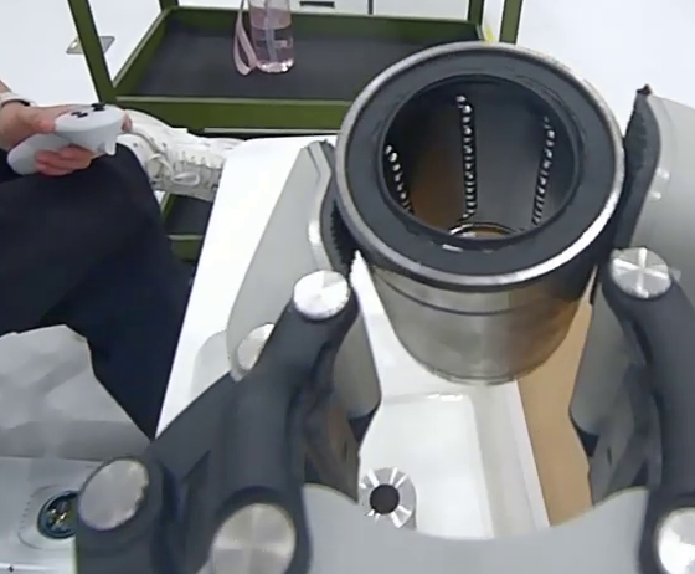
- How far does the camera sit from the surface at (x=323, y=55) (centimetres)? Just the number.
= 115.2
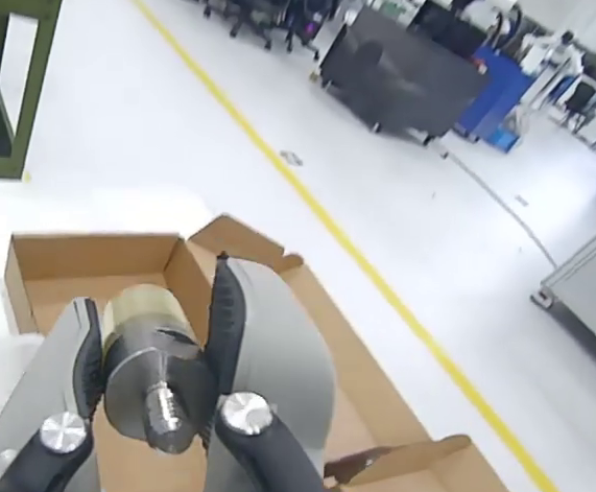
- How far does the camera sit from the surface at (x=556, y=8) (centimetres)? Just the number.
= 544.0
